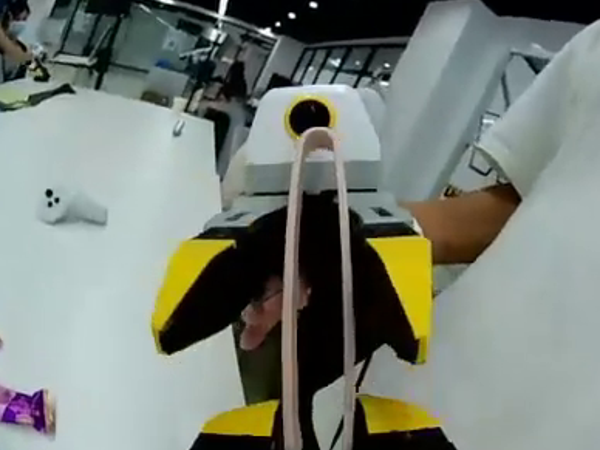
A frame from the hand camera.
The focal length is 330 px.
Say whether the point at x=390, y=98 is located less than 4.4 m from the camera that shot this. Return a boolean.
=> true
Is the point at x=405, y=141 nearer to the camera than the point at x=197, y=42, or the other way round?
=> The point at x=405, y=141 is in front.
How far away from the viewer does the point at x=421, y=274 sit?
=> The camera is 0.09 m from the point at x=421, y=274.
Compared with the point at x=226, y=53, is the point at x=436, y=20 farther from the camera? Return a boolean.
=> false
Could you estimate how far the point at x=322, y=62 is from the camera?
=> Estimated at 5.35 m.
What is the true 3D distance from the point at x=436, y=20 to the point at x=390, y=98?
=> The distance is about 0.91 m.
Next, the distance between the point at x=421, y=274 and the point at x=197, y=42.
=> ~6.11 m
